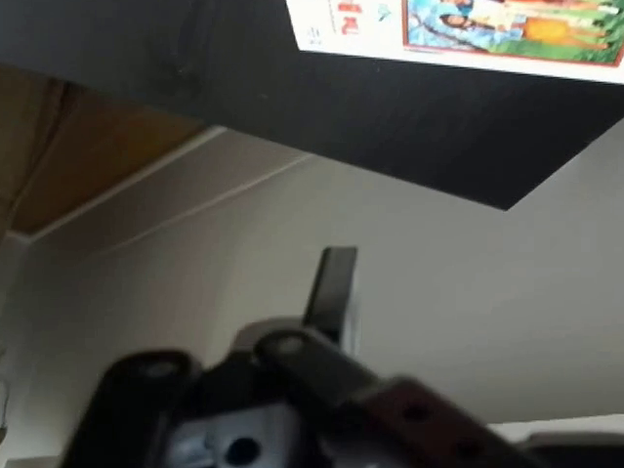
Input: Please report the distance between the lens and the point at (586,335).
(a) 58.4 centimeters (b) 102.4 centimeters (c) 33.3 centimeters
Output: a
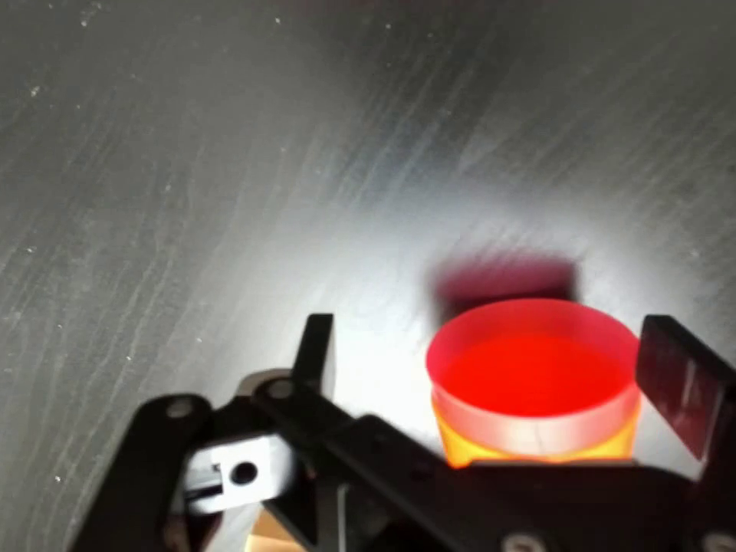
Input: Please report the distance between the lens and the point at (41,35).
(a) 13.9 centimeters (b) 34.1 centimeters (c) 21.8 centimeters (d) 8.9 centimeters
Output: c
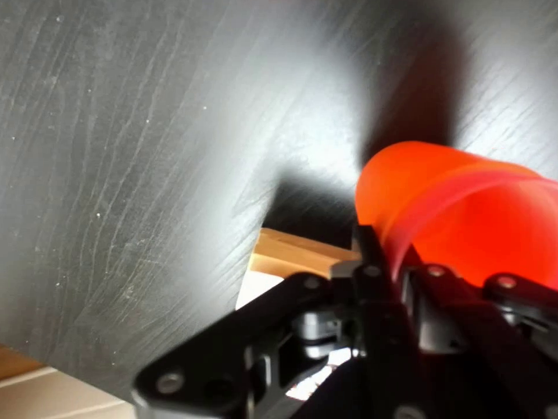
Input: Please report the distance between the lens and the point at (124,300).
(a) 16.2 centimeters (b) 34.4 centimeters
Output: b
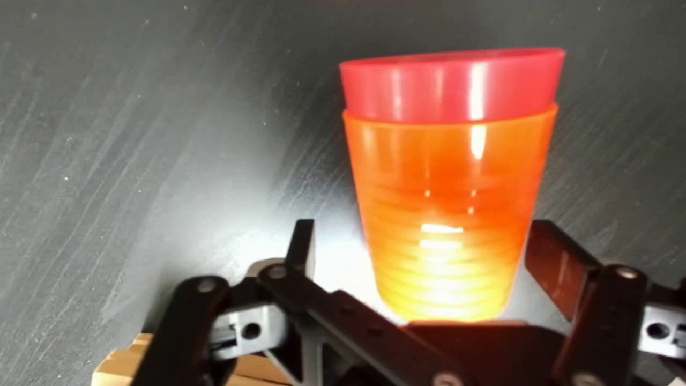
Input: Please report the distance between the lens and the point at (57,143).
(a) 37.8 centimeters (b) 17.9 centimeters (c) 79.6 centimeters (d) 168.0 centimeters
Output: b
